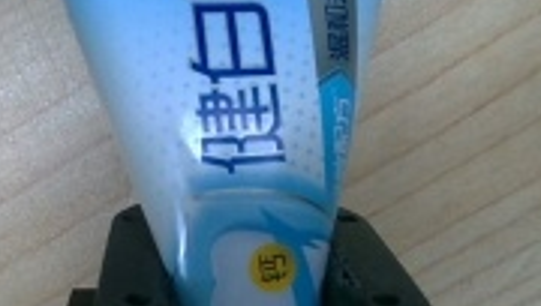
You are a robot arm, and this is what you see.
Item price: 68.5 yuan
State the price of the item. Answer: 68.5 yuan
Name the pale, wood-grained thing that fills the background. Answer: It is a light wooden surface, such as a tabletop or floor.
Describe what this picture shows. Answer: A light blue and white tube with dark blue Chinese characters, likely toothpaste, is seen between dark gripper fingers above a light wood-grain surface.
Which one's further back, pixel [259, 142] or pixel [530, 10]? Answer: pixel [530, 10]
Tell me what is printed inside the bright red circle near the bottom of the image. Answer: The circle is yellow, not red.
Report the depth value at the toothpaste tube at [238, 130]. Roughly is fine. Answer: about 8cm
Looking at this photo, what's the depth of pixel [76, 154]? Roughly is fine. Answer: about 12cm
